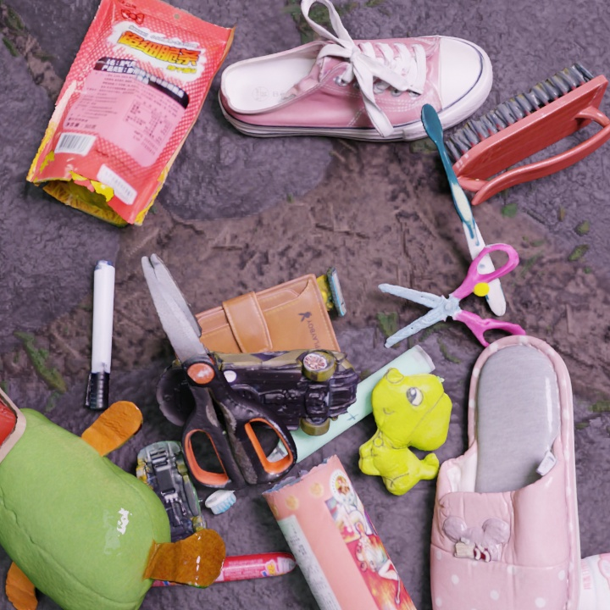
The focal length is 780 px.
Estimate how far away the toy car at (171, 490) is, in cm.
64.1
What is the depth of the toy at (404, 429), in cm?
63.5
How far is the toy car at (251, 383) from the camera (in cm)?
60.8
